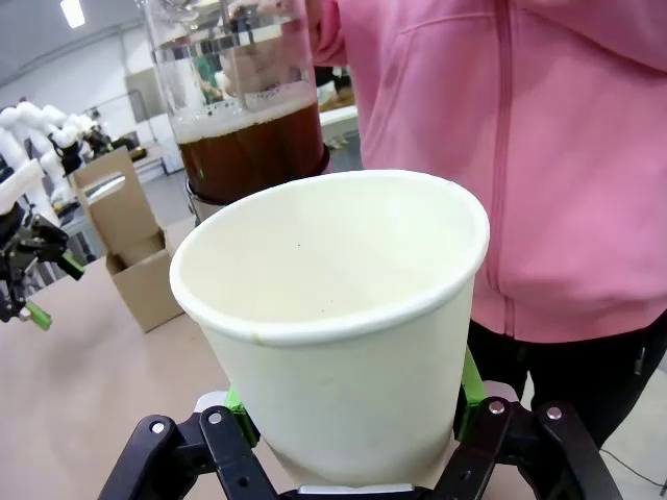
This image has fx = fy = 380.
What depth does the camera see the point at (67, 459) at?
(A) 28.1 cm (B) 15.9 cm
A
From this vantage point, how far off is the point at (120, 127)?
(A) 931.8 cm (B) 1762.0 cm (C) 492.7 cm
C
In this image, which is closer: the point at (95, 29) or the point at (144, 82)?
(A) the point at (144, 82) (B) the point at (95, 29)
B
How far apart are the point at (68, 336) and the point at (183, 329) in real space, point to point?
(A) 23.1 cm (B) 40.3 cm
A
From where this photo was taken, how far away is the point at (183, 329)?
(A) 44.6 cm (B) 31.6 cm (C) 22.4 cm
A
